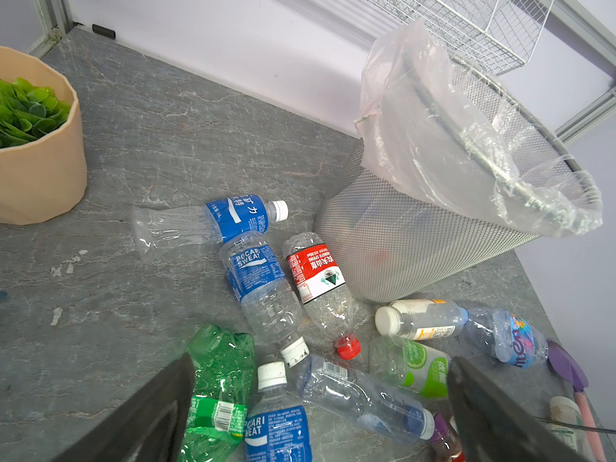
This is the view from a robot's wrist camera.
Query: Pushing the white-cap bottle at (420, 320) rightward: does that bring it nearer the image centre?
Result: no
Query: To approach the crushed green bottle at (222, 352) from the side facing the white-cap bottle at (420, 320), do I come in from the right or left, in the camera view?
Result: right
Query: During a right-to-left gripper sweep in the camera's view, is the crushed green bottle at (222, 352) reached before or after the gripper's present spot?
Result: after
